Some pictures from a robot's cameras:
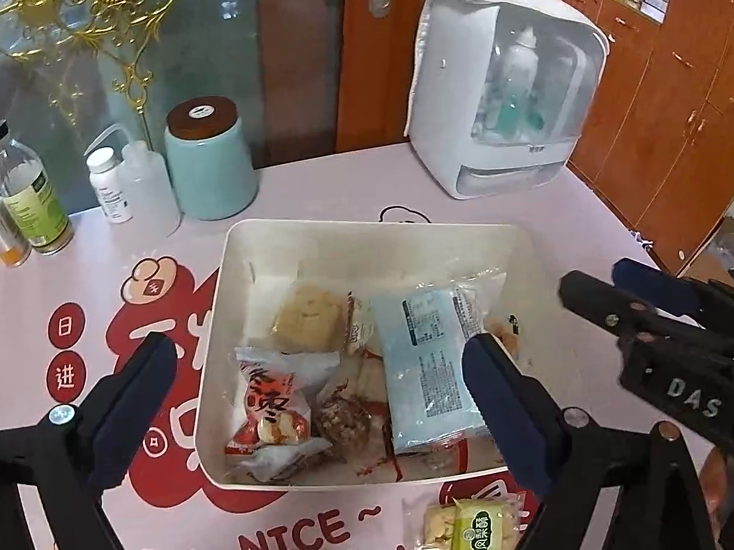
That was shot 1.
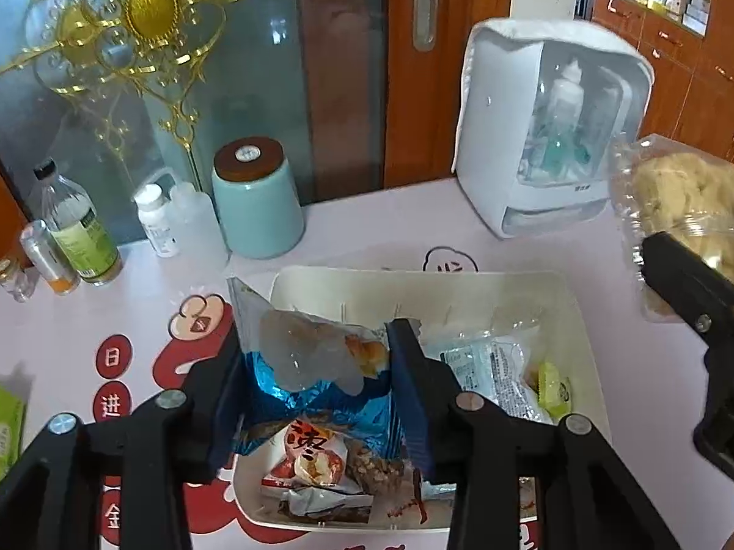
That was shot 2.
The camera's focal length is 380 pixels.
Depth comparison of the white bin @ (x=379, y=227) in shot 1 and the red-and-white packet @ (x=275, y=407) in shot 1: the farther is the white bin.
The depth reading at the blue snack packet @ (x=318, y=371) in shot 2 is 3.6 inches.
